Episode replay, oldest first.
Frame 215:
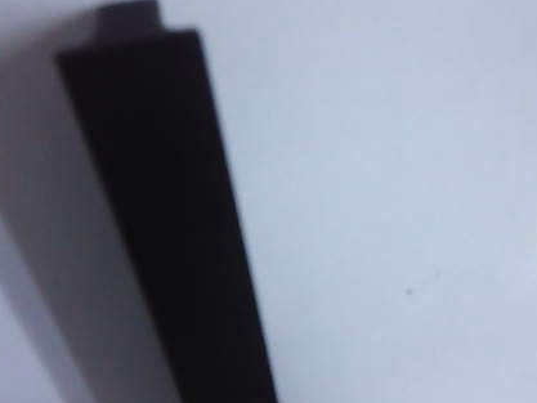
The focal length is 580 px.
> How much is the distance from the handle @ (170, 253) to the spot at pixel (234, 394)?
about 2.5 cm
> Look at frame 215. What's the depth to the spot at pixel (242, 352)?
about 7.9 cm
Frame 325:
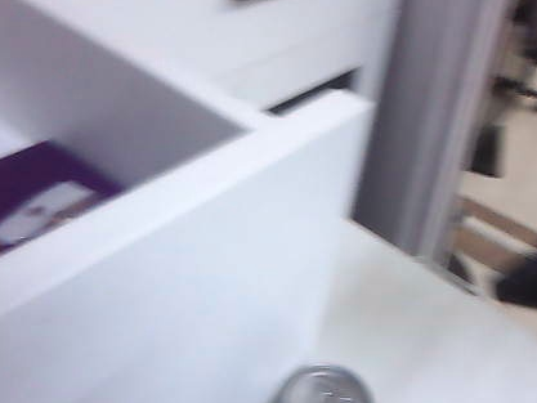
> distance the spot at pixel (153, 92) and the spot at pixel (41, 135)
about 13.4 cm
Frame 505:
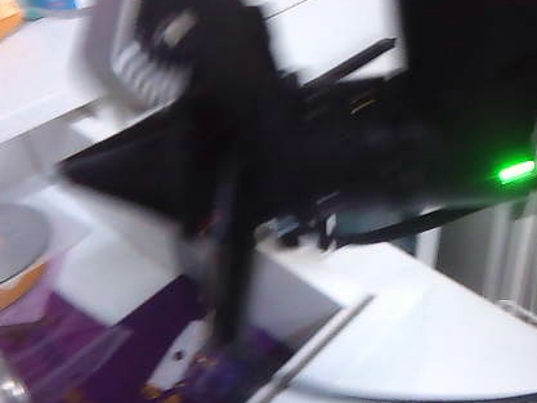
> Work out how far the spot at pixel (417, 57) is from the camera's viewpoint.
about 18.6 cm
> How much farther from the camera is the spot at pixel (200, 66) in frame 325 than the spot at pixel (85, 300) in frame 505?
12.8 cm
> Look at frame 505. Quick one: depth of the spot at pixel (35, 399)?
about 39.6 cm
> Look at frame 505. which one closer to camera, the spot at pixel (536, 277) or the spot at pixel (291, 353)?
the spot at pixel (291, 353)
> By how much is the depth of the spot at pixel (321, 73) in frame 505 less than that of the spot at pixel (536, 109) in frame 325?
210.4 cm
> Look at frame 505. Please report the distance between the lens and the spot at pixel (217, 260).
about 20.8 cm
